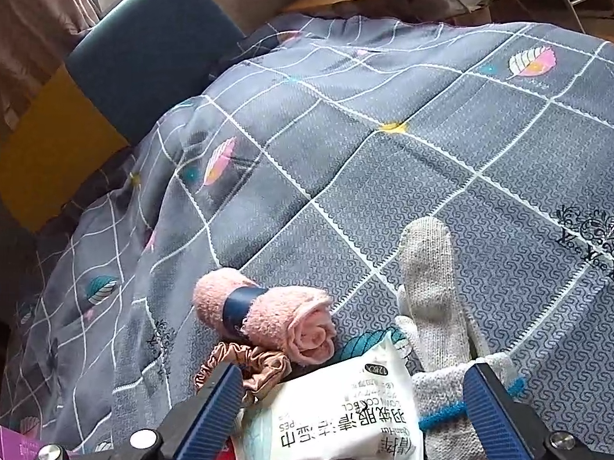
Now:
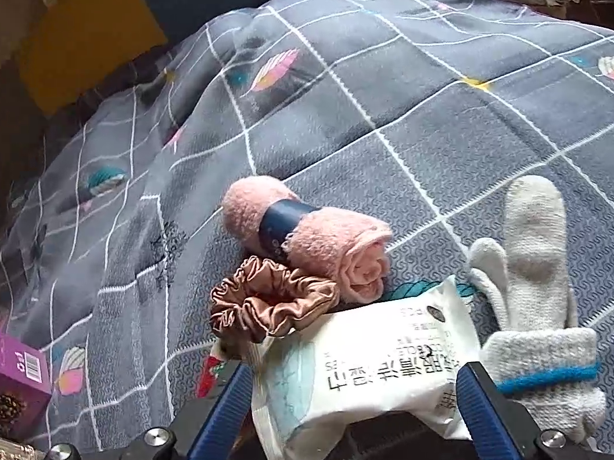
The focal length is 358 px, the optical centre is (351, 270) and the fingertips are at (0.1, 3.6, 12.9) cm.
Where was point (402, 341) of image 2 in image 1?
[342, 395]
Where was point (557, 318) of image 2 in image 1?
[460, 353]
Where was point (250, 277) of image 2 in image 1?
[220, 361]
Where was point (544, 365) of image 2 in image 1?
[449, 400]
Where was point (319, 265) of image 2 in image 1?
[269, 342]
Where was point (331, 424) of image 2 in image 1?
out of view
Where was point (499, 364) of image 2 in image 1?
[418, 404]
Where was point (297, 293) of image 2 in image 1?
[258, 367]
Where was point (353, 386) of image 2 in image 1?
[299, 442]
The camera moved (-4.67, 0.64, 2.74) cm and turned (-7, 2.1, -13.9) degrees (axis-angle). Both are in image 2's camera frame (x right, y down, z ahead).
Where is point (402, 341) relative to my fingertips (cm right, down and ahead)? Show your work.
In image 1: (342, 395)
Lens distortion: small
With the camera's turn undone = (342, 395) rotated by (7, -2.1, 13.9) degrees = (306, 341)
Parallax in x = 306 - 402 = -96 px
Pixels from centre = 306 - 351 = -45 px
Depth = (focal length * move right - pixels from centre * move ahead) / parallax = (358 * (-4.67) - (-45) * 2.74) / (-96) = (-1671.86 - (-123.3)) / (-96) = -1548.56 / (-96) = 16.1 cm
Right of the camera ~ 2.4 cm
Down from the camera ~ 3.3 cm
Offset = (right, down, depth) - fingertips = (2.4, 3.3, 16.1) - (0.1, 3.6, 12.9) = (2.3, -0.3, 3.2) cm
Between the fingers? no
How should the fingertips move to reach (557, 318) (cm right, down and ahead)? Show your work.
In image 1: (460, 353)
Lens distortion: too large to triangulate
Depth by eye ~ 12.8 cm
Right of the camera ~ 8.4 cm
Down from the camera ~ 2.0 cm
Offset = (right, down, depth) - fingertips = (8.4, 2.0, 12.8) - (0.1, 3.6, 12.9) = (8.3, -1.6, -0.1) cm
Between the fingers? no
